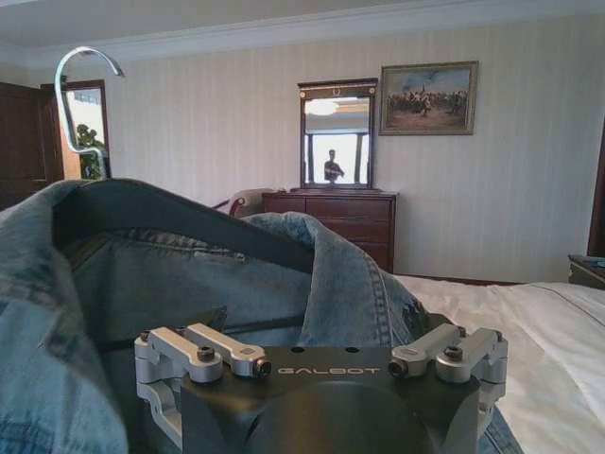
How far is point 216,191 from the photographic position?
4.01 meters

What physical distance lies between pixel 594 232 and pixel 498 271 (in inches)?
31.06

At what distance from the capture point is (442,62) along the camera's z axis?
3208 mm

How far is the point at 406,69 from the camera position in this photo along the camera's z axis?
3.29 m

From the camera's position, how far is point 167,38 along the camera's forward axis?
3857 millimetres

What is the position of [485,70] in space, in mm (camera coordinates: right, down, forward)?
(1601, -1357, 3131)

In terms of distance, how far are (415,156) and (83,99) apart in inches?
149.93

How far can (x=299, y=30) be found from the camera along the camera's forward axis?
11.471 ft

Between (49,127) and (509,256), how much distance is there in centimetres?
527.2

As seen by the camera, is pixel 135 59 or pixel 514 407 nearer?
pixel 514 407

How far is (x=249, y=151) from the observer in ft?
12.59

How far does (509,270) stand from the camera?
3337 millimetres

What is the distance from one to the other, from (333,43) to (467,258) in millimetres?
2360

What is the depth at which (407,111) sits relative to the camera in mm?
3343

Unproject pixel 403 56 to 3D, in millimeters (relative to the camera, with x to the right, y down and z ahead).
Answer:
(940, -1548, 3287)

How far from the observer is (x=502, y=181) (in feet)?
10.60

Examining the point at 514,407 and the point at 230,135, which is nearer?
the point at 514,407

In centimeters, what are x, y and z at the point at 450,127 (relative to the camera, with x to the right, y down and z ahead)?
(135.5, -90.7, 327.2)

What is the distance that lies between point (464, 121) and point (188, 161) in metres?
2.79

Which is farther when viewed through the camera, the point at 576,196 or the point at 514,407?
the point at 576,196

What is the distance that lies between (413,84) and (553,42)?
3.636ft
